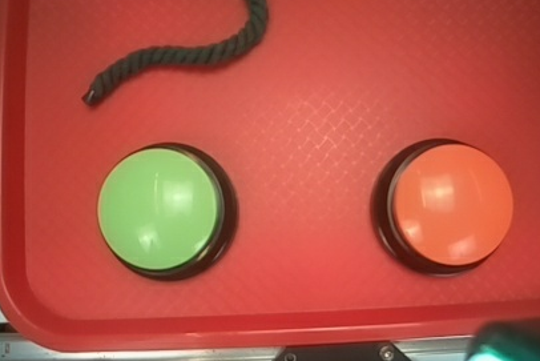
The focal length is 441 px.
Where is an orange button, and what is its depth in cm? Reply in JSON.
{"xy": [448, 204], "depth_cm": 25.4}
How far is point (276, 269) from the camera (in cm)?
27.9
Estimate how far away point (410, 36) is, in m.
0.293
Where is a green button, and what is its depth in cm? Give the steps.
Location: (162, 212)
Endpoints: (98, 208), (221, 208)
Size in the image = 221 - 98 = 123 px
True size ≈ 7.1 cm
Depth = focal length × true size / size in the image = 441 × 7.1 / 123 = 25.5 cm
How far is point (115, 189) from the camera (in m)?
0.246
